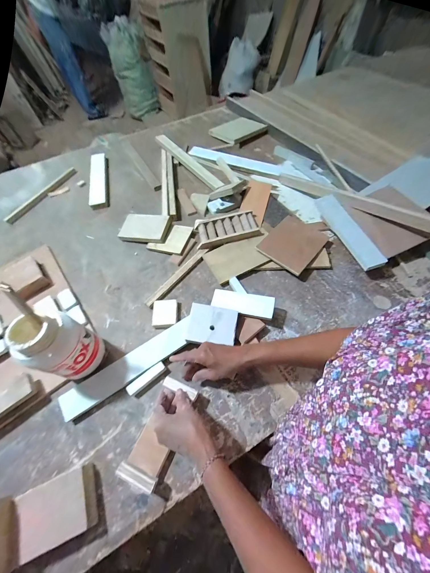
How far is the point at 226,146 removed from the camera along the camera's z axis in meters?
0.95

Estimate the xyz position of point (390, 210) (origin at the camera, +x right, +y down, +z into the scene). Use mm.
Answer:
(452, -195, 569)

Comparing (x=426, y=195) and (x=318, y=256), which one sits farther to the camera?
(x=426, y=195)

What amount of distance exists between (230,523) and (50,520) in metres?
0.28

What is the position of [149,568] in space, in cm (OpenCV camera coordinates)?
(-27.8, 119.4, 93.6)

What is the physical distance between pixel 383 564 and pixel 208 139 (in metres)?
1.35

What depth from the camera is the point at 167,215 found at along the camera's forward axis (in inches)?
26.60

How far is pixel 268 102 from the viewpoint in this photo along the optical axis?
1107 millimetres

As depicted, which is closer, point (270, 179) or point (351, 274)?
point (351, 274)

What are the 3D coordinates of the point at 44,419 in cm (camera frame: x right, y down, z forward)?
(-33.2, 25.9, 43.2)

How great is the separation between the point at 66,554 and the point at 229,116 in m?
1.60

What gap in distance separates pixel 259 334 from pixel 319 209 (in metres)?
0.44

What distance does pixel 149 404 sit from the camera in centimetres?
43.4

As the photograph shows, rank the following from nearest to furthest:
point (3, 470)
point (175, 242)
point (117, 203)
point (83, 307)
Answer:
point (3, 470), point (83, 307), point (175, 242), point (117, 203)

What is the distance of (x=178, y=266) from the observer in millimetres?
605

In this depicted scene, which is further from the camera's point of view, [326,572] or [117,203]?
[117,203]

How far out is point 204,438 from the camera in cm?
31.3

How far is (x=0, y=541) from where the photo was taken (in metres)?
0.30

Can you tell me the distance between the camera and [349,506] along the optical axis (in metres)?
0.20

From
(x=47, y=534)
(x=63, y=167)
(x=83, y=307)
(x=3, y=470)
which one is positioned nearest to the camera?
(x=47, y=534)

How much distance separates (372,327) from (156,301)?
419 millimetres

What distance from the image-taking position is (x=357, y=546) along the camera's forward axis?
0.18 meters

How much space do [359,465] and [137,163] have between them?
109.0 centimetres
